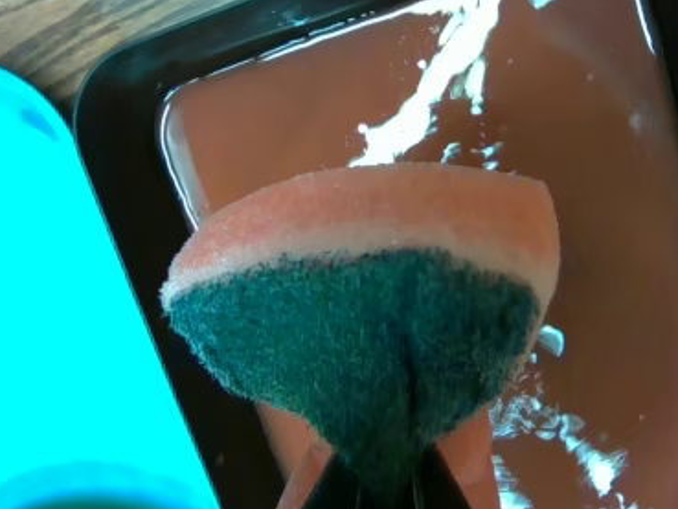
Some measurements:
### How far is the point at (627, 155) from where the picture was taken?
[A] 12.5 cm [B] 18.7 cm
B

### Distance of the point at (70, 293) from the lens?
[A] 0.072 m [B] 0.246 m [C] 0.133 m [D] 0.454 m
B

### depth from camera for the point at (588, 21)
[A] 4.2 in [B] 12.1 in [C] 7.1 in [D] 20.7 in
C

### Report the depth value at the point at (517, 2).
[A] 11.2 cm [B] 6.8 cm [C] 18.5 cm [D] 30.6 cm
C

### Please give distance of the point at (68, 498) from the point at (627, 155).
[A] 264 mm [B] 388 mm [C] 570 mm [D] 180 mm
A

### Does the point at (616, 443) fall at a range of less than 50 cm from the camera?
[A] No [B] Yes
B

